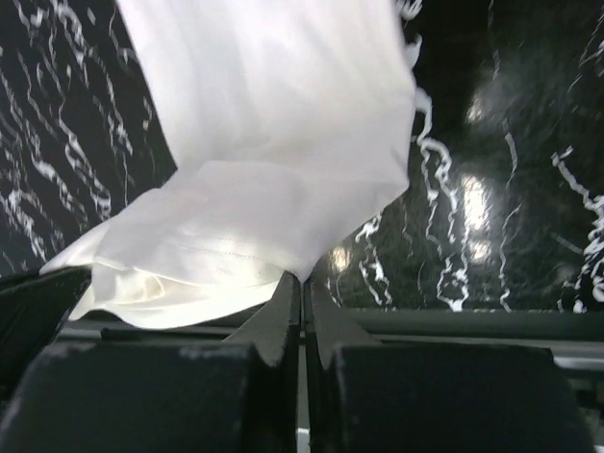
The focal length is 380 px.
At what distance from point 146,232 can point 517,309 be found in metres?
0.273

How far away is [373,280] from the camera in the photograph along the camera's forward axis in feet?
1.061

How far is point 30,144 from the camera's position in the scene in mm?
405

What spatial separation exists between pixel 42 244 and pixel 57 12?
0.275 meters

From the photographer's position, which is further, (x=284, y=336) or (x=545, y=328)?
(x=545, y=328)

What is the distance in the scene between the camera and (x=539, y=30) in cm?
21.9

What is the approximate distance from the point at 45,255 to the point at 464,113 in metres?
0.499

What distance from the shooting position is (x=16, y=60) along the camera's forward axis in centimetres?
36.5

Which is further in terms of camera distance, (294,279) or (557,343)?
(557,343)

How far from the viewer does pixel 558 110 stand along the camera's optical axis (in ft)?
0.755

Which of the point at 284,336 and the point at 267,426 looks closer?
the point at 267,426

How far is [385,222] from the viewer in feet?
0.982

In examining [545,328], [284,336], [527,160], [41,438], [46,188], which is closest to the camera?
[41,438]

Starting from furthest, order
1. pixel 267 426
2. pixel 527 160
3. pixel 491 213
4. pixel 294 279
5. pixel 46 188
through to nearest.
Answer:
pixel 46 188 → pixel 491 213 → pixel 527 160 → pixel 294 279 → pixel 267 426

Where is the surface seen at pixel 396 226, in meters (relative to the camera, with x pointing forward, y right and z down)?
(0.297, 0.075, 0.000)

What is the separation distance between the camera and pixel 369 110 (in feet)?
0.877

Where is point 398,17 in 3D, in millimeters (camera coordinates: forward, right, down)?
(241, 62, -134)

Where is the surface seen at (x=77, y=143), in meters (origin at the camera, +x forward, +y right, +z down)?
(0.381, -0.227, -0.084)

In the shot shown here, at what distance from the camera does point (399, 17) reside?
0.790ft

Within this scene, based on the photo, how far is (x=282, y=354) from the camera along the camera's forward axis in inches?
2.73

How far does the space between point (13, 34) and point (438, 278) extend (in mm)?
442

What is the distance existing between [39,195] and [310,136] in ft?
1.123

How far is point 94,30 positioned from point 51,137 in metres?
0.130
